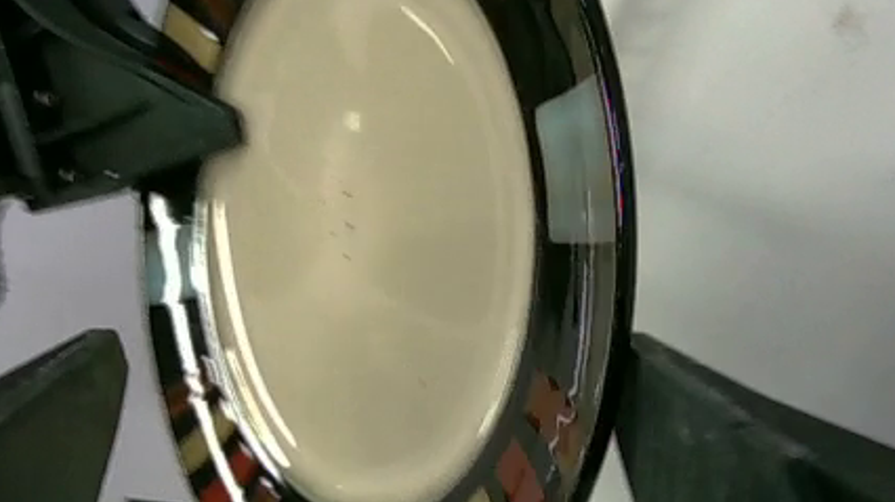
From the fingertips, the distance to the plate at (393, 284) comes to 6.9 cm.
